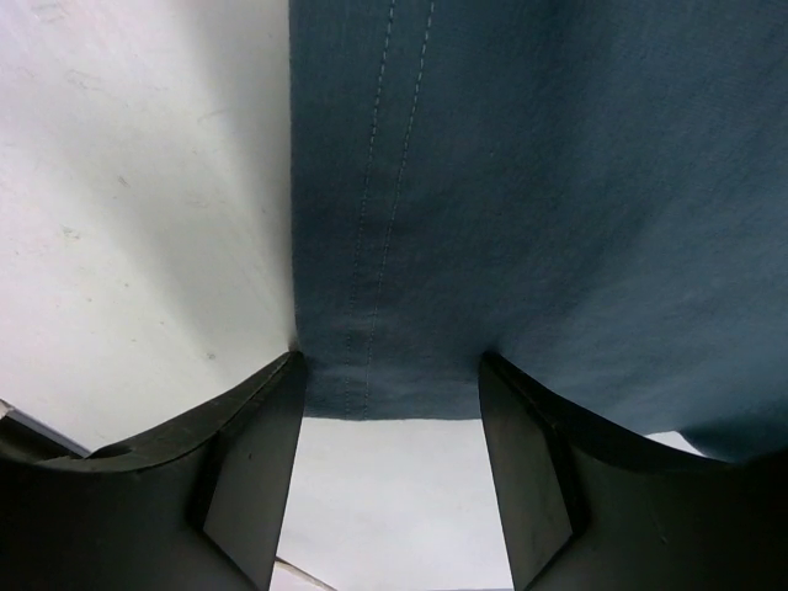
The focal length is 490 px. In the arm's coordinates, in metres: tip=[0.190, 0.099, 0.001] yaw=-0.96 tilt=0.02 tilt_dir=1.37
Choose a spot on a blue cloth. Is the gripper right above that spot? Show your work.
Blue cloth: pixel (539, 181)
Spot straight below the gripper: (389, 361)
Gap right in the picture ≈ 0.031 m
Gap up in the picture ≈ 0.067 m
Picture right, in the arm's axes = (cos(yaw), sin(yaw)) = (cos(-0.96), sin(-0.96)) = (0.574, -0.819)
Picture up, in the arm's axes = (-sin(yaw), cos(yaw)) = (0.819, 0.574)
Move = gap right × picture right + gap up × picture up = 0.031 × (0.574, -0.819) + 0.067 × (0.819, 0.574) = (0.073, 0.013) m
New position = tip + move = (0.190, 0.099) + (0.073, 0.013) = (0.263, 0.112) m
Distance to move = √(0.073² + 0.013²) = 0.074 m
Lined up (within 0.02 m)? 0.074 ≥ 0.02, so no
